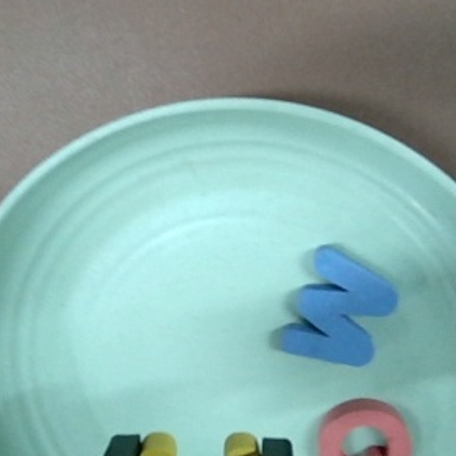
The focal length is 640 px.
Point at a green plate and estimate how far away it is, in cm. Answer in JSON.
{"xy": [118, 296], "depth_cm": 22.8}
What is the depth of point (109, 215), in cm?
21.8
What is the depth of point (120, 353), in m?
0.233
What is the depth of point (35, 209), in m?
0.207
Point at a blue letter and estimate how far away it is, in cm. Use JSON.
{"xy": [337, 309], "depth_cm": 21.3}
